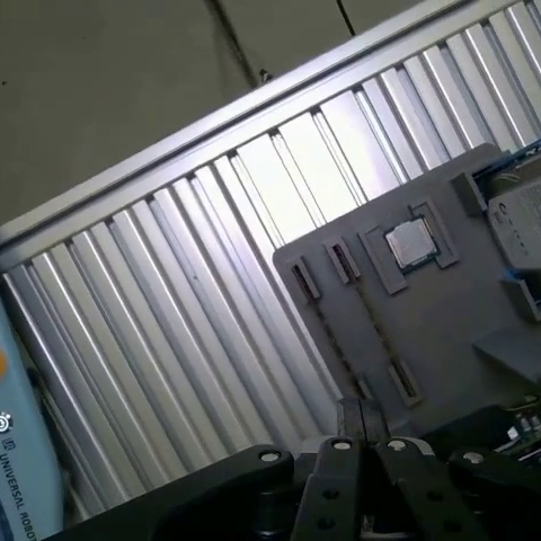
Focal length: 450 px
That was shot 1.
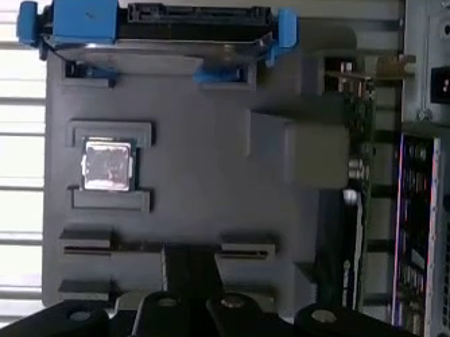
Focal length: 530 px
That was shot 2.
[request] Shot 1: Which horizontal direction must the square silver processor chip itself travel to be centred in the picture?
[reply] Left.
